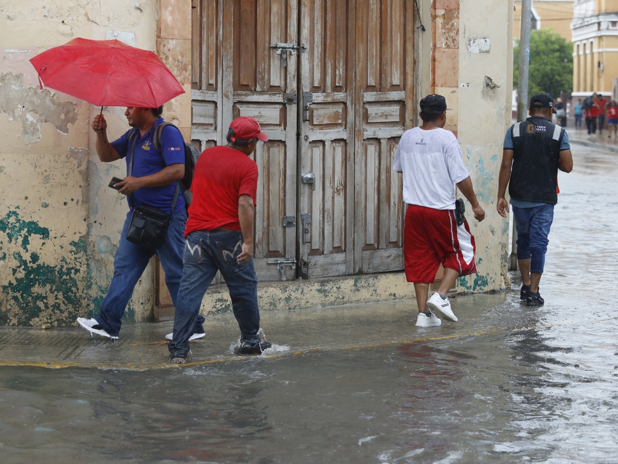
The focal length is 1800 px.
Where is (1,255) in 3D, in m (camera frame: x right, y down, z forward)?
(-2.20, 0.17, 12.86)

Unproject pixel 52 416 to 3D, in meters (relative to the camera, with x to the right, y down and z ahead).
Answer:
(-1.29, 0.93, 9.04)

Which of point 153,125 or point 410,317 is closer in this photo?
point 153,125

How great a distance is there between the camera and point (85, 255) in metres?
13.1

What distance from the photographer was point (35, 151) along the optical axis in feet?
42.0

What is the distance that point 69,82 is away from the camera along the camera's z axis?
433 inches

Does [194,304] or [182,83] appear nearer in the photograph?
[194,304]

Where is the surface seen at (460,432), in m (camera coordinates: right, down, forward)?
(0.74, 0.97, 8.71)

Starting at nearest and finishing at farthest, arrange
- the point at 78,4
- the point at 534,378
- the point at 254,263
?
1. the point at 534,378
2. the point at 78,4
3. the point at 254,263

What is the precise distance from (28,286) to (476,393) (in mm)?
4204

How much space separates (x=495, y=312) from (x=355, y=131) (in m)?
2.04

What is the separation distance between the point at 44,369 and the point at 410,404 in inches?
95.9

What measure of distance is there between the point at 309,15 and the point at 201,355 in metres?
4.21

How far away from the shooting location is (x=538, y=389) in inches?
403

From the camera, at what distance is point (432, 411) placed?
9405 mm

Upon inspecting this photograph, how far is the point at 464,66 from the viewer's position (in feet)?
50.9

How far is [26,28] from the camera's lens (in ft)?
41.1

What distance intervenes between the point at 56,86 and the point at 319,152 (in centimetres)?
452

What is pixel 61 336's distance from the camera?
12.5 metres

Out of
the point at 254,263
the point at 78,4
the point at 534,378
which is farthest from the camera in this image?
the point at 254,263

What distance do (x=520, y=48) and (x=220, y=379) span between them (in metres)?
9.16

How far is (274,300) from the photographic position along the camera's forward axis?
14.6 meters
